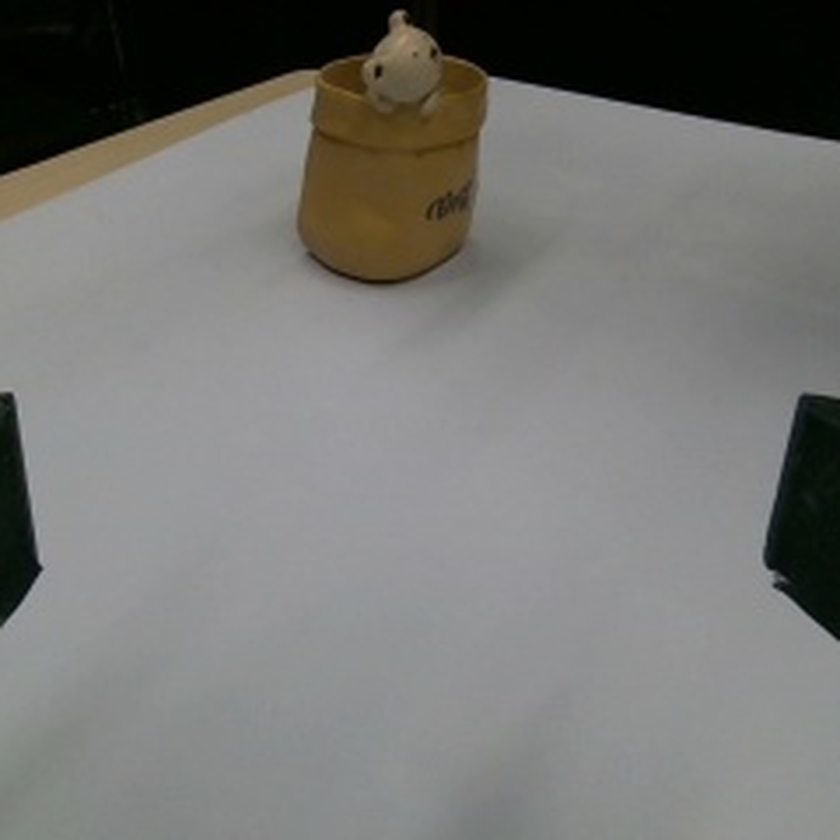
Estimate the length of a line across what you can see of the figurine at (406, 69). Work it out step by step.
Real span ≈ 2.6 cm
Edges: (375, 51), (435, 86)
Span in pixels = √((435 − 375)² + (86 − 51)²) = 69 px
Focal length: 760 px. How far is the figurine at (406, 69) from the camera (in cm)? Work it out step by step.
Distance = focal length × real span / span in pixels = 760 × 2.6 / 69 = 28.6 cm
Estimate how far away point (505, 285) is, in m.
0.340
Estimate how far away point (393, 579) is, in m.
0.213
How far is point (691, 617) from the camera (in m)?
0.204
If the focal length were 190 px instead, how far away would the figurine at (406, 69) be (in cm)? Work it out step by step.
Distance = focal length × real span / span in pixels = 190 × 2.6 / 69 = 7.2 cm
